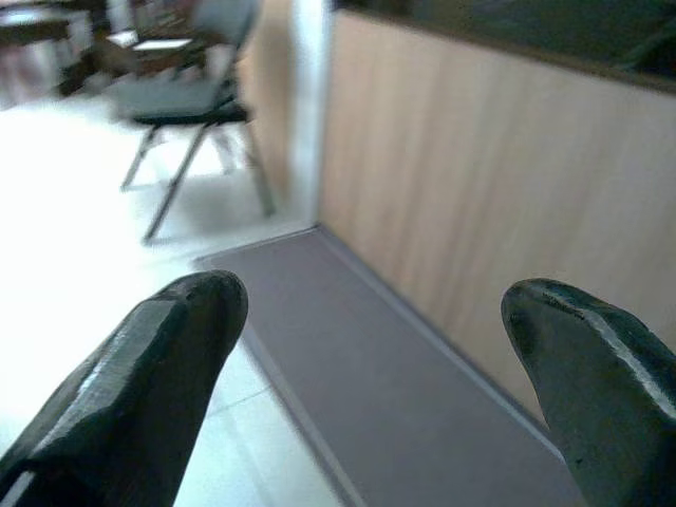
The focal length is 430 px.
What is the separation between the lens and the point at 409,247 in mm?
1128

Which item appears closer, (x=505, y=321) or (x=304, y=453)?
(x=505, y=321)

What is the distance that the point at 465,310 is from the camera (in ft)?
3.332

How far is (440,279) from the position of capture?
106.0cm

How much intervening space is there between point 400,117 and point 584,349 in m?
1.012

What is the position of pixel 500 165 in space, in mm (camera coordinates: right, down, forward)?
(322, -170, 840)

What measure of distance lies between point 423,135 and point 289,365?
622 mm

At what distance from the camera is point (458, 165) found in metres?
0.917

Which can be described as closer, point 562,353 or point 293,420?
point 562,353

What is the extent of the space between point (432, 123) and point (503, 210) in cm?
25.6

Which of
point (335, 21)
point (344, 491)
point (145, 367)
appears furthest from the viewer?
point (335, 21)

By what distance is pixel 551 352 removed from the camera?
0.084 meters

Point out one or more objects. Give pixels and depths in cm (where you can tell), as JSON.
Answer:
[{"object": "folding chair", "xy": [181, 117]}, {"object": "light wooden panel", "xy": [475, 180], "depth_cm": 89.2}, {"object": "grey mat", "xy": [380, 392]}]

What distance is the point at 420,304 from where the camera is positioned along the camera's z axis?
45.37 inches

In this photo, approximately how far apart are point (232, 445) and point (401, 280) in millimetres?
607

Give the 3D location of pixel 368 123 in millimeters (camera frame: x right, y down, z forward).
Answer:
(80, -342, 1134)

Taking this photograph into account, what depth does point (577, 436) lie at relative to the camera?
7.7cm

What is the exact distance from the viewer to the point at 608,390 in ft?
0.225
